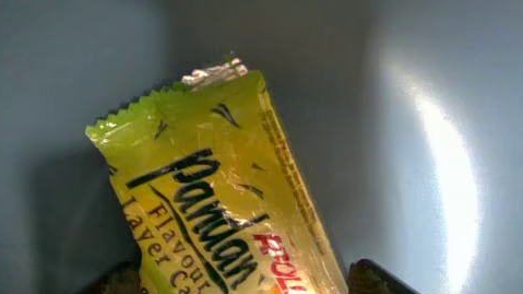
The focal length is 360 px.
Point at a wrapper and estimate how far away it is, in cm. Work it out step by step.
Position in the image: (245, 290)
Opposite edges: (141, 263), (309, 196)
Size in the image = √((309 - 141)² + (263 - 196)²) = 181 px
True size ≈ 4.3 cm
Depth = focal length · true size / size in the image = 360 · 4.3 / 181 = 8.6 cm
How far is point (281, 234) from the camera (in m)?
0.087
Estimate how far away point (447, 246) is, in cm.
12.6
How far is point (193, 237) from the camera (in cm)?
8.4
